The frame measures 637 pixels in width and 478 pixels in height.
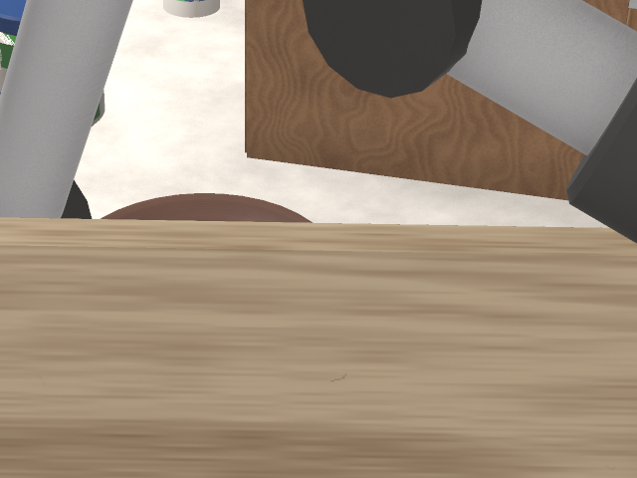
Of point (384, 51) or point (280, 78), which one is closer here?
point (384, 51)

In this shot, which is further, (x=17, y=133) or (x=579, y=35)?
(x=17, y=133)

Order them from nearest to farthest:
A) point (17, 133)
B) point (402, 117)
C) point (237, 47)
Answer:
point (17, 133) < point (402, 117) < point (237, 47)

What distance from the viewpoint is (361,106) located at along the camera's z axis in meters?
1.14

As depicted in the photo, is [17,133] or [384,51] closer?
[384,51]

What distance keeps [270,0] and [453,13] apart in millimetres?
670

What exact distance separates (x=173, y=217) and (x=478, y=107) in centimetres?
22.7

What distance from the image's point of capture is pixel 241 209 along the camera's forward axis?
42.76 inches

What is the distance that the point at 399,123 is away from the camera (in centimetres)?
114.2

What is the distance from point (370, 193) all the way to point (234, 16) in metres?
0.33

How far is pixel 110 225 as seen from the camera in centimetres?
59.9

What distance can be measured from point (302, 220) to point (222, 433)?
44.8 centimetres

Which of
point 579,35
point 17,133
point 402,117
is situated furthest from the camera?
point 402,117

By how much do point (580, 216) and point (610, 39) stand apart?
2.160 ft

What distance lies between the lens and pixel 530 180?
1.14 metres

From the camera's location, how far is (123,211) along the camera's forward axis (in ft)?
3.52

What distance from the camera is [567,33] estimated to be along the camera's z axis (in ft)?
1.54

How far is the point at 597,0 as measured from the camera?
3.484 ft

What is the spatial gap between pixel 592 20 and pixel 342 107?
26.58 inches

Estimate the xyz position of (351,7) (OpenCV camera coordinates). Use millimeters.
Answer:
(10, -69, 477)

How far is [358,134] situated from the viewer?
1.16m

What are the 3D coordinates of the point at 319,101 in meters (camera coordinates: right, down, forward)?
(0.001, -0.099, 1.148)

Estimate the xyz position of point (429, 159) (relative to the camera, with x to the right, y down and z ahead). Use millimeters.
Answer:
(80, -57, 1151)
